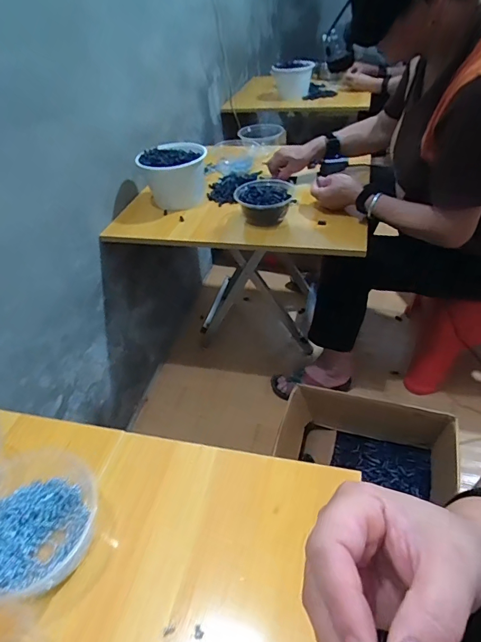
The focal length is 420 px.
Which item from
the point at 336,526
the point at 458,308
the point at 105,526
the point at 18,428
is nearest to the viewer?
the point at 336,526

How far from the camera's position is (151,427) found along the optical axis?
1153mm

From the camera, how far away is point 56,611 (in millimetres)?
393

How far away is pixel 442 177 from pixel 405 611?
3.851 feet

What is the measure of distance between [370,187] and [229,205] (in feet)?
1.06

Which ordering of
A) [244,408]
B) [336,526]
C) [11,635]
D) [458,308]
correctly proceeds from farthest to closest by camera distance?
[244,408]
[458,308]
[11,635]
[336,526]

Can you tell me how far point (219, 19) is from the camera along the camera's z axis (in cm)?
128.4

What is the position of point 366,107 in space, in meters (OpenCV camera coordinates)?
(0.445, -0.754, 1.469)

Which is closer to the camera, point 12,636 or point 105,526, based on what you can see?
point 12,636

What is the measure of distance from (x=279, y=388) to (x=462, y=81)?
2.630ft

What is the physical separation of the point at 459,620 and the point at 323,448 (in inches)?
34.27

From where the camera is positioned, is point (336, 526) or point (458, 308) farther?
point (458, 308)

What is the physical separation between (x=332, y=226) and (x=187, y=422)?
25.68 inches

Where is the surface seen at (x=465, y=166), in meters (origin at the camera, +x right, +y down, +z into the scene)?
(0.570, -0.392, 1.055)

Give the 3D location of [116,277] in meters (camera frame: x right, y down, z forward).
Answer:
(-0.351, -0.123, 1.173)

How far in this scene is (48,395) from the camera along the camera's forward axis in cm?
82.3

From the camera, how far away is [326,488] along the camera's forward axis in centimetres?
45.5

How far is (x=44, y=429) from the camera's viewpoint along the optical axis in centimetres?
56.3

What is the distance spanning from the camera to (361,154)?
1.07 m

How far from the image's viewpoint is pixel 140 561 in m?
0.44

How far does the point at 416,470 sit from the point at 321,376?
326 millimetres

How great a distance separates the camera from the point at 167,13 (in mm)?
1070

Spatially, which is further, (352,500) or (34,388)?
(34,388)
